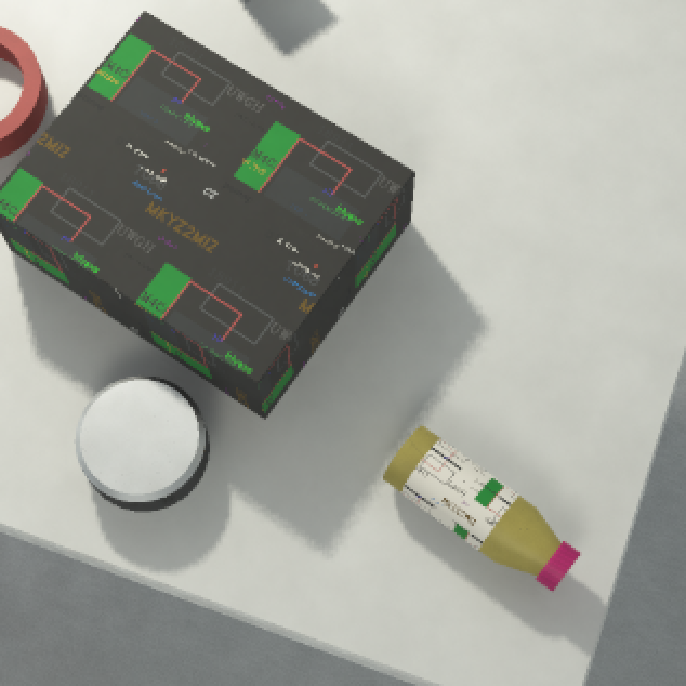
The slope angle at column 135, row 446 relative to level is 0°.
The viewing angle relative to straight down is 20°.
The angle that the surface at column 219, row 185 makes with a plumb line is 90°.
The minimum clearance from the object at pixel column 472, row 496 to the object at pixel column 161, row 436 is 4.5 in.
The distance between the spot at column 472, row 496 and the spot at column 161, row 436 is 7.9 in.
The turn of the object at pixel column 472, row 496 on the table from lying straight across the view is 38°.
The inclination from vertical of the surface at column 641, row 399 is 90°.
